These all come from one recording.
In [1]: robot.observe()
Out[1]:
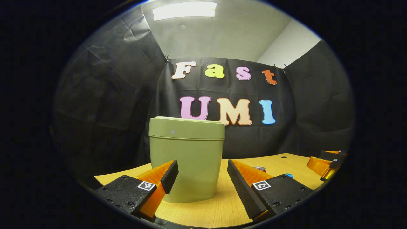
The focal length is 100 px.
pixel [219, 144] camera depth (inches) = 8.9
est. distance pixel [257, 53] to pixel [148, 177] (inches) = 102.5
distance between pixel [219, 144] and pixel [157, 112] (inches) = 33.6
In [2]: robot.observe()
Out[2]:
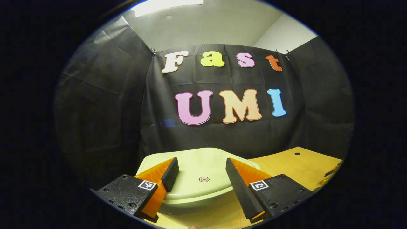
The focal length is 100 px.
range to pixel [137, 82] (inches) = 25.2
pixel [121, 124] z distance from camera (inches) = 19.4
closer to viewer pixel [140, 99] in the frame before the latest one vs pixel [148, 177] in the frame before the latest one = pixel [148, 177] in the frame before the latest one
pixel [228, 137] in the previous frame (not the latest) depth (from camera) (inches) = 33.0
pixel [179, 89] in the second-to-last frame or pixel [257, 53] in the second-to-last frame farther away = pixel [257, 53] in the second-to-last frame
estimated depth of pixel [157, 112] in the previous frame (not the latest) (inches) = 36.0
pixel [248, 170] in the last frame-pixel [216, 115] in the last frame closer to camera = pixel [248, 170] in the last frame
